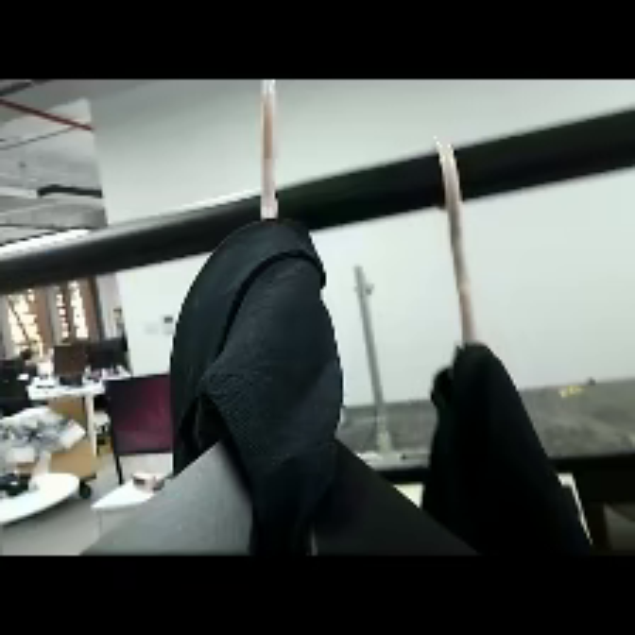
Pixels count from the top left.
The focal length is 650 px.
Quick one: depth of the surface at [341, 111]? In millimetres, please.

Roughly 3725mm from the viewpoint.

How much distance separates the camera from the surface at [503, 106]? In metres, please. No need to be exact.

It's about 3.40m away.

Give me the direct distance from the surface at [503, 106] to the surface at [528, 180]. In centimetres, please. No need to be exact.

~349cm

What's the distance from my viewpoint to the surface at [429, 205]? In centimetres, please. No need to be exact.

Approximately 32cm.

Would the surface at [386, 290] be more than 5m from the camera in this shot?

No

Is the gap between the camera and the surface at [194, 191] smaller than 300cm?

No

